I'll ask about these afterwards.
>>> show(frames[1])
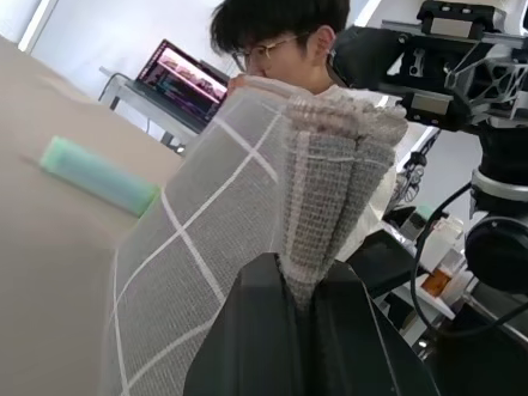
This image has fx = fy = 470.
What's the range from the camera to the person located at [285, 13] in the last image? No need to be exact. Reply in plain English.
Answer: Measured from the camera, the person located at [285, 13] in the last image is 0.86 meters away.
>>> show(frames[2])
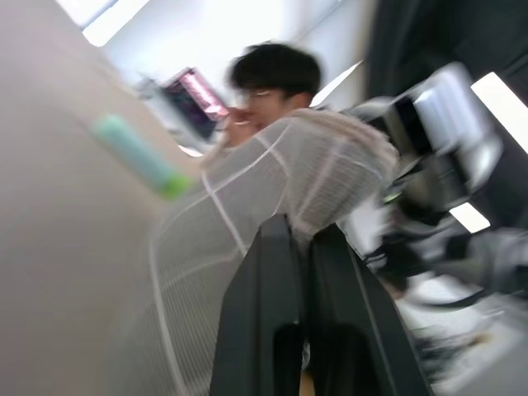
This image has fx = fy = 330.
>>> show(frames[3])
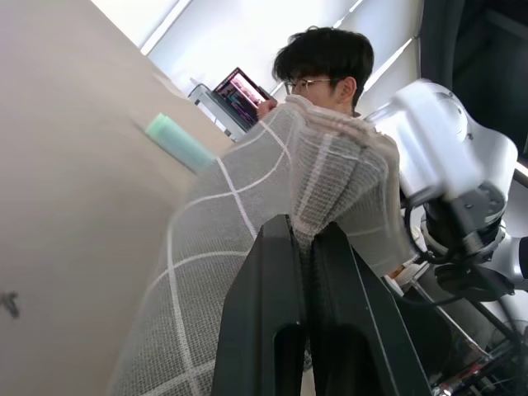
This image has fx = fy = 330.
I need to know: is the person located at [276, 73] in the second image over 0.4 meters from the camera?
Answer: yes
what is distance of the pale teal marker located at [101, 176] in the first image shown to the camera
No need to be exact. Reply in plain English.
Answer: The camera sees the pale teal marker located at [101, 176] in the first image shown at a depth of 0.35 meters.
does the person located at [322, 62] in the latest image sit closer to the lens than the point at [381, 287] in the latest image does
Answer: no
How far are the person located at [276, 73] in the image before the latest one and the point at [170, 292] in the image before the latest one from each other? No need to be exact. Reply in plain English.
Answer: The estimated distance from the point at [170, 292] in the image before the latest one to the person located at [276, 73] in the image before the latest one is 0.79 meters.
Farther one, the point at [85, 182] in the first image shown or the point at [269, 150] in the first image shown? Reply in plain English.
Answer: Of the point at [85, 182] in the first image shown and the point at [269, 150] in the first image shown, the camera is farther from the point at [85, 182] in the first image shown.
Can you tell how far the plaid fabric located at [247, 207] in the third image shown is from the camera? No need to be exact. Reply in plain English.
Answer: The estimated depth of the plaid fabric located at [247, 207] in the third image shown from the camera is 0.14 meters.
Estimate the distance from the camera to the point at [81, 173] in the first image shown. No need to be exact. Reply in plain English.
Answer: The point at [81, 173] in the first image shown appears at a camera distance of 0.34 meters.
